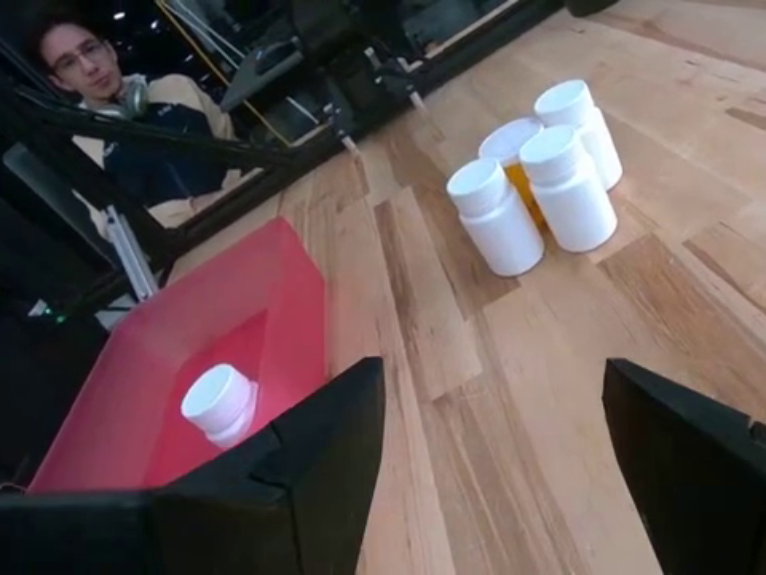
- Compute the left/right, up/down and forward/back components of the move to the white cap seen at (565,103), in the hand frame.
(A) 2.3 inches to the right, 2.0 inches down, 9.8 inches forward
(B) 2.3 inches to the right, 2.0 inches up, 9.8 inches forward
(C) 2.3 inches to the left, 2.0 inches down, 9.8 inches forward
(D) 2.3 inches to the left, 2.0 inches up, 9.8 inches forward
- B
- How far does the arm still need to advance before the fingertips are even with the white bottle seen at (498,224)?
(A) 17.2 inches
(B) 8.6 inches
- B
